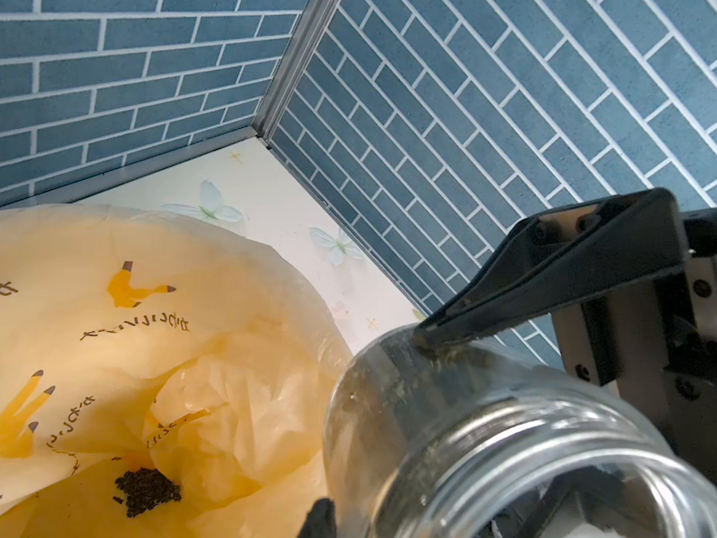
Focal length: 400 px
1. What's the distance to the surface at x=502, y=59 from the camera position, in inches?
23.7 in.
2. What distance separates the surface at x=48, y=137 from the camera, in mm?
476 mm.
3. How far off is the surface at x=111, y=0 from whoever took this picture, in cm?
41.3 cm.
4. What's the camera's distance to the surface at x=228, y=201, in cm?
66.7 cm.
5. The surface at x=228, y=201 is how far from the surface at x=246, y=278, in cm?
45.1 cm.
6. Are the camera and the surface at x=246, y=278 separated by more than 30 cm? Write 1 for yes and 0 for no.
0
